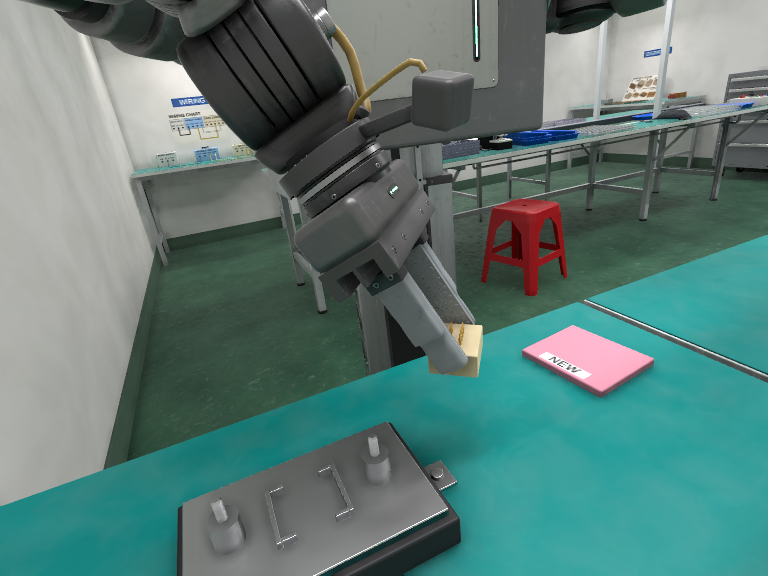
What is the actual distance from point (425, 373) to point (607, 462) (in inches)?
6.96

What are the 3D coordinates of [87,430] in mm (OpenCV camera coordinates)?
(-882, 424, 1249)

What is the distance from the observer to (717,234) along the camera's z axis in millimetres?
2855

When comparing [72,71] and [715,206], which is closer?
[72,71]

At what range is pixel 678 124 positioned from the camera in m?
2.686

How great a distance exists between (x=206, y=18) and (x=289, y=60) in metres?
0.045

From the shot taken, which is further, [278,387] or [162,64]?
[162,64]

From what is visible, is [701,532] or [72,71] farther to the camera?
[72,71]

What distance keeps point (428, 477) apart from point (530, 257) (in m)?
2.133

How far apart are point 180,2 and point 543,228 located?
3509mm

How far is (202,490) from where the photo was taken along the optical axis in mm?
321

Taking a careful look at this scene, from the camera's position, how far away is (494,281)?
2548mm

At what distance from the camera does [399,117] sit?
22.3 cm

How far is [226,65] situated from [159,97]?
4.212m

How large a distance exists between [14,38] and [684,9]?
19.545ft

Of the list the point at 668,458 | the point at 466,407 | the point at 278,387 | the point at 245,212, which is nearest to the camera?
the point at 668,458

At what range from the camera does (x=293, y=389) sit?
1.757 meters

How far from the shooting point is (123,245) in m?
2.454

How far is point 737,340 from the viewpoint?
1.380ft

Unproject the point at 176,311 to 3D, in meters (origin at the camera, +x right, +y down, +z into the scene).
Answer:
(-1.320, 0.149, 2.669)

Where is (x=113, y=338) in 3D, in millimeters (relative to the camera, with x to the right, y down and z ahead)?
(-1133, 211, 1758)

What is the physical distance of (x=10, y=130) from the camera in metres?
1.302

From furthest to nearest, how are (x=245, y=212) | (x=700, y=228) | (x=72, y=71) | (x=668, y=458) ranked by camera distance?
(x=245, y=212) → (x=700, y=228) → (x=72, y=71) → (x=668, y=458)
